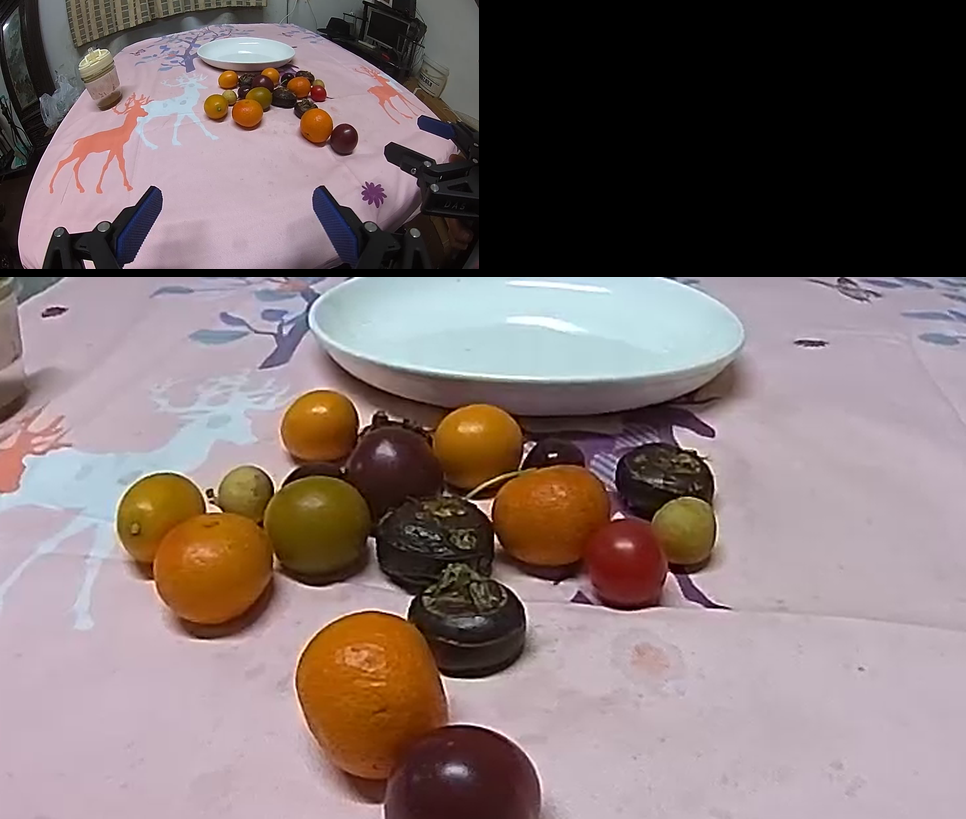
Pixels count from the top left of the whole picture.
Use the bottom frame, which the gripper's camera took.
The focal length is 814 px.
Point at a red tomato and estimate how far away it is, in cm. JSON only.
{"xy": [625, 565], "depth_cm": 27.6}
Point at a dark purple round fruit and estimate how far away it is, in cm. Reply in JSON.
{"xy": [464, 811], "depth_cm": 18.0}
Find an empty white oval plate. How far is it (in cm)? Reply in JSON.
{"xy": [524, 333], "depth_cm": 49.7}
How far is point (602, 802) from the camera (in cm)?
21.6
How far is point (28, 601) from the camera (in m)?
0.276
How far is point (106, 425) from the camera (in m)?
0.396
